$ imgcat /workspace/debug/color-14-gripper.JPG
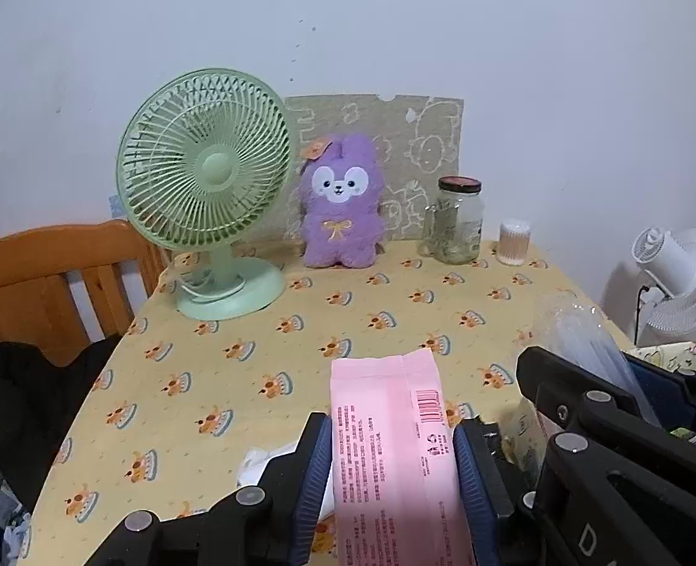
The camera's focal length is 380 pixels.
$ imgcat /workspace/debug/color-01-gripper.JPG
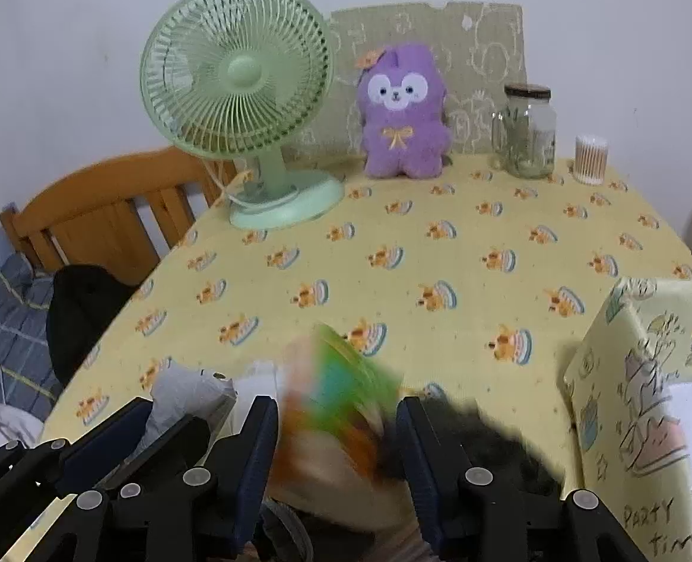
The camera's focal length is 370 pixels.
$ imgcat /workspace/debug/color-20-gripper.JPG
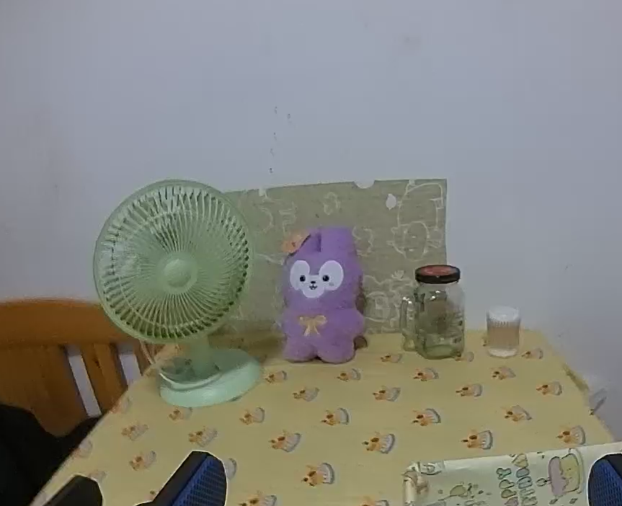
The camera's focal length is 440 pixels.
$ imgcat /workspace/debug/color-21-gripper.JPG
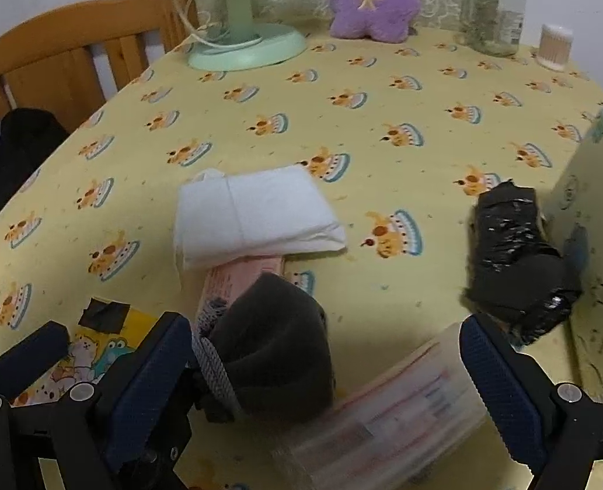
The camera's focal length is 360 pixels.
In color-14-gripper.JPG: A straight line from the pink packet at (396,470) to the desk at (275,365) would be 333 mm long.
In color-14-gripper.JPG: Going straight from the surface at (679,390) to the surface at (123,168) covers 463 mm.
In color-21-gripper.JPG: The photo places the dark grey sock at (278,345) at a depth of 124 mm.
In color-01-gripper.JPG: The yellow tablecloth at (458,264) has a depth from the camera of 349 mm.
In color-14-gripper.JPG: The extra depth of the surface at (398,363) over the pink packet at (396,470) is 26 mm.
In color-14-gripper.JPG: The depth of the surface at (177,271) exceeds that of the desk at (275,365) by 241 mm.
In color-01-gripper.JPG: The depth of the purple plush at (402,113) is 492 mm.
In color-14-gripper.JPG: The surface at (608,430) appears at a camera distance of 65 mm.
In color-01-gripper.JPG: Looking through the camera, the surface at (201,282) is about 403 mm away.
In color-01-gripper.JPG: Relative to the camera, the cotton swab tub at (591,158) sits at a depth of 445 mm.
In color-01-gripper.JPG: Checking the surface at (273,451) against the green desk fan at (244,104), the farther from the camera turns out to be the green desk fan at (244,104).
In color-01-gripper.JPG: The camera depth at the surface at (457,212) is 435 mm.
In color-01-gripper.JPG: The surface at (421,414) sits 106 mm from the camera.
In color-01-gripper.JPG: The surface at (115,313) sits 727 mm from the camera.
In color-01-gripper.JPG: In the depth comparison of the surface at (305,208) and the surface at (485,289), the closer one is the surface at (485,289).
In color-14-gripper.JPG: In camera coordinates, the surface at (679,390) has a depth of 81 mm.
